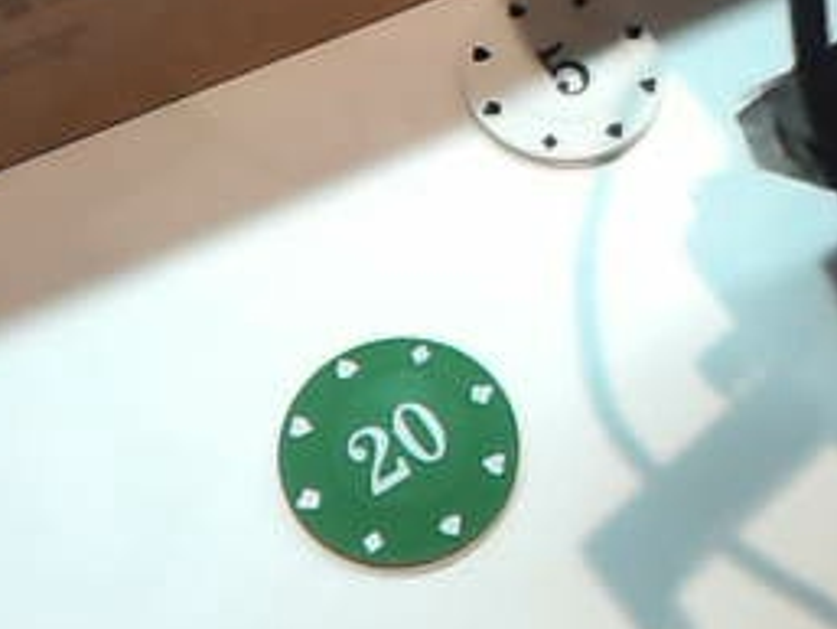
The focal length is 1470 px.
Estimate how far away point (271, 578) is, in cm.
22.8
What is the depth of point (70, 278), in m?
0.25
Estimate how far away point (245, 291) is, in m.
0.25
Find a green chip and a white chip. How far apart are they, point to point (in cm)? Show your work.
Green chip: at (398, 435), depth: about 23.9 cm
White chip: at (558, 60), depth: about 27.9 cm
Offset in the image plane: about 7.0 cm
Depth offset = 27.9 - 23.9 = 4.0 cm
Total distance = sqrt(offset in the image plane^2 + depth offset^2) = sqrt(7.0^2 + 4.0^2) = 8.1 cm
